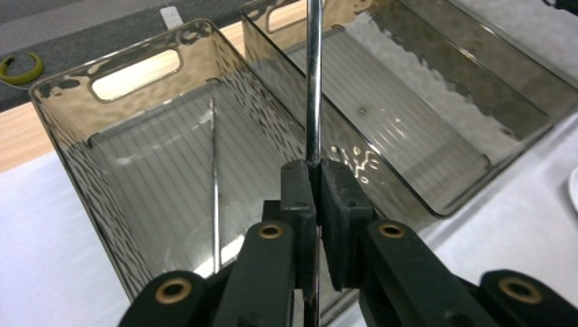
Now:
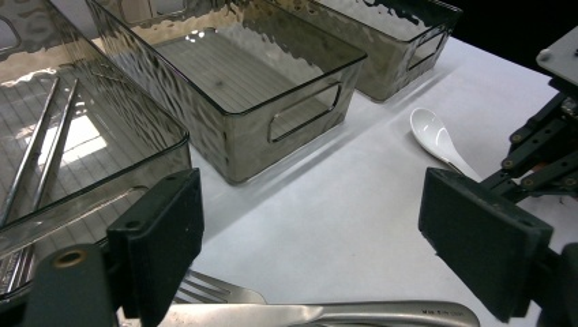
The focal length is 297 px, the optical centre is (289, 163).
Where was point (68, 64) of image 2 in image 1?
[214, 78]
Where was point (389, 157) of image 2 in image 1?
[538, 216]
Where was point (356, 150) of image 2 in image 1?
[504, 205]
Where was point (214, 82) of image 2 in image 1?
[356, 107]
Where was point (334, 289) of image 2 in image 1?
out of view
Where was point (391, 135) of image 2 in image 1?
[540, 187]
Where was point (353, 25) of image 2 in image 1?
[527, 63]
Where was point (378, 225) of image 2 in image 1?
hidden
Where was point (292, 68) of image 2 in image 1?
[439, 98]
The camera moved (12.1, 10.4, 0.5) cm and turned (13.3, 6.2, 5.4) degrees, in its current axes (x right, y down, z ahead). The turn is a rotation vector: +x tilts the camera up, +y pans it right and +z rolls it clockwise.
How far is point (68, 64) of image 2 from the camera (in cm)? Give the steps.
In image 1: (214, 78)
Lens distortion: small
With the camera's turn undone = (214, 78) rotated by (-13.3, -6.2, -5.4) degrees = (177, 156)
Disparity in x = 177 - 68 = 109 px
Pixels from centre = 177 - 289 = -112 px
Depth = (focal length · move right - pixels from centre · move ahead) / disparity = (297 · 12.1 - (-112) · 0.5) / 109 = (3593.7 - (-56)) / 109 = 3649.7 / 109 = 33.5 cm
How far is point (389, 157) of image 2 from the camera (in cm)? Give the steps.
In image 1: (538, 216)
Lens distortion: small
With the camera's turn undone = (538, 216) rotated by (-13.3, -6.2, -5.4) degrees = (507, 261)
Disparity in x = 507 - 389 = 118 px
Pixels from centre = 507 - 289 = 218 px
Depth = (focal length · move right - pixels from centre · move ahead) / disparity = (297 · 12.1 - 218 · 0.5) / 118 = (3593.7 - 109) / 118 = 3484.7 / 118 = 29.5 cm
